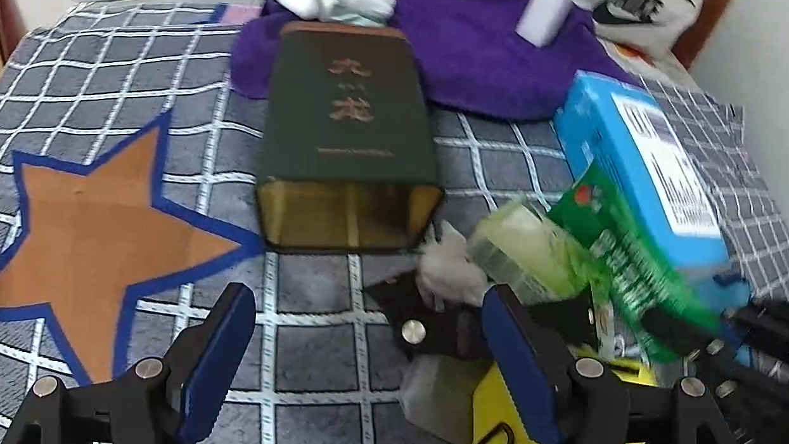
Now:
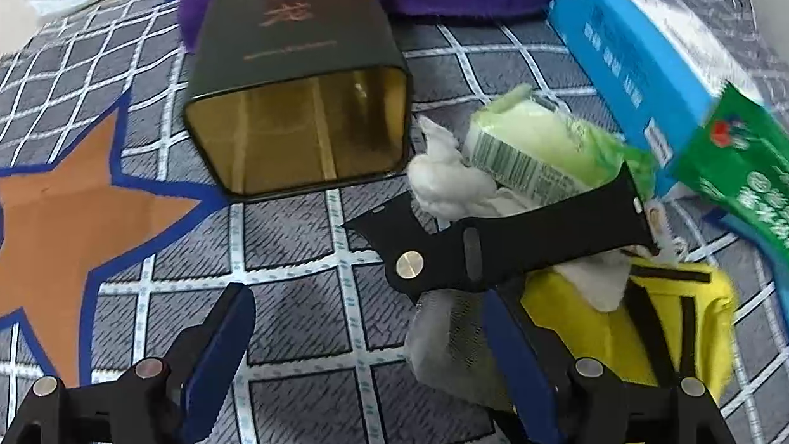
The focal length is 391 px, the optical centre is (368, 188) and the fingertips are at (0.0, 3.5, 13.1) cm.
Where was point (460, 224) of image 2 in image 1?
[457, 308]
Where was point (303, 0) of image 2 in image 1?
[365, 98]
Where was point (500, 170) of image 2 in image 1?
[493, 270]
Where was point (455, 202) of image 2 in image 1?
[454, 289]
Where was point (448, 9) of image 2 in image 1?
[473, 105]
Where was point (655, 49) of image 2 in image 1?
[637, 182]
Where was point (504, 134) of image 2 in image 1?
[501, 243]
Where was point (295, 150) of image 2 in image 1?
[326, 215]
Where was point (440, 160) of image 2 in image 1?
[449, 256]
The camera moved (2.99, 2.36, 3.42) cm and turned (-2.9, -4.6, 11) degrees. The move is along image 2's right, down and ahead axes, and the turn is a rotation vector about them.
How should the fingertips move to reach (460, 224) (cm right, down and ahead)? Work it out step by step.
Match in image 1: (457, 308)
Lens distortion: too large to triangulate
Estimated depth ≈ 13.1 cm
Right of the camera = (x - centre x) * depth / focal length = (460 - 368) * 13.1 / 391 = 3.1 cm
Down from the camera = (y - centre y) * depth / focal length = (224 - 188) * 13.1 / 391 = 1.2 cm
Offset = (right, down, depth) - fingertips = (3.1, 1.2, 13.1) - (0.0, 3.5, 13.1) = (3.1, -2.3, 0.0) cm
Between the fingers? no
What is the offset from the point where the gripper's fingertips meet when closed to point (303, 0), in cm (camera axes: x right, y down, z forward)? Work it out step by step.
Match in image 1: (365, 98)
Lens distortion: too large to triangulate
Estimated depth ≈ 14.3 cm
Right of the camera ≈ -2.6 cm
Down from the camera ≈ -7.6 cm
Offset = (right, down, depth) - fingertips = (-2.6, -7.6, 14.3) - (0.0, 3.5, 13.1) = (-2.6, -11.1, 1.2) cm
Between the fingers? no
